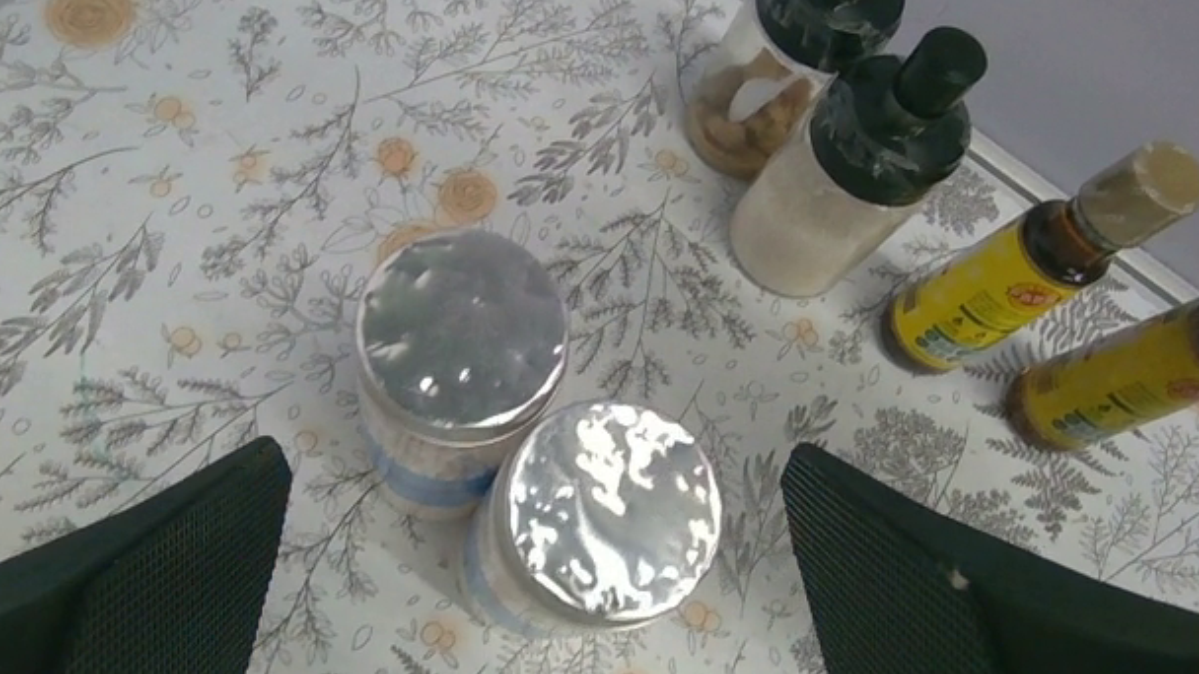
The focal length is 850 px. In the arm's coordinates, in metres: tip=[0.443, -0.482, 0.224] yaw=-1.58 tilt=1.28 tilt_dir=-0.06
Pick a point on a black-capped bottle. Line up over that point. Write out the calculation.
Black-capped bottle: at (815, 18)
Going straight down, the gripper lands at: (492, 527)
Error right in the image ≈ 0.126 m
Error up in the image ≈ 0.214 m
Image right, in the arm's axes = (cos(yaw), sin(yaw)) = (cos(-1.58), sin(-1.58)) = (-0.009, -1.000)
Image up, in the arm's axes = (-sin(yaw), cos(yaw)) = (1.000, -0.009)
Move = error right · image right + error up · image up = 0.126 · (-0.009, -1.000) + 0.214 · (1.000, -0.009) = (0.213, -0.128) m
New position = tip + move = (0.443, -0.482) + (0.213, -0.128) = (0.656, -0.610) m
Distance to move = √(0.213² + (-0.128)²) = 0.249 m
Lined up before the move (within 0.02 m)? 0.249 ≥ 0.02, so no
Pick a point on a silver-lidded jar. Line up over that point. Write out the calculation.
Silver-lidded jar: at (462, 324)
Going straight down, the gripper lands at: (492, 527)
Error right in the image ≈ -0.010 m
Error up in the image ≈ 0.051 m
Image right, in the arm's axes = (cos(yaw), sin(yaw)) = (cos(-1.58), sin(-1.58)) = (-0.009, -1.000)
Image up, in the arm's axes = (-sin(yaw), cos(yaw)) = (1.000, -0.009)
Move = error right · image right + error up · image up = -0.010 · (-0.009, -1.000) + 0.051 · (1.000, -0.009) = (0.051, 0.010) m
New position = tip + move = (0.443, -0.482) + (0.051, 0.010) = (0.494, -0.472) m
Distance to move = √(0.051² + 0.010²) = 0.052 m
Lined up before the move (within 0.02 m)? 0.052 ≥ 0.02, so no
